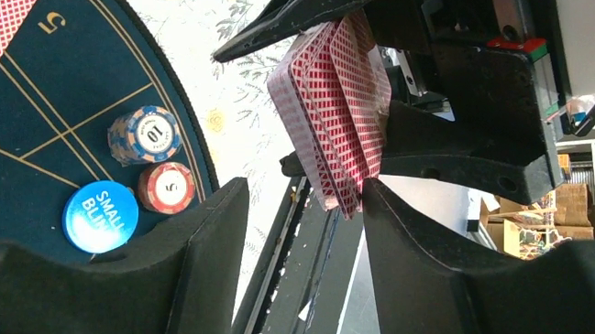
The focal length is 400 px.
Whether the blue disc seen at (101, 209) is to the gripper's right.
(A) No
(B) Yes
A
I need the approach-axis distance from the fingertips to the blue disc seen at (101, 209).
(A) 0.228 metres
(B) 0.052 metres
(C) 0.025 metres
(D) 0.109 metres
B
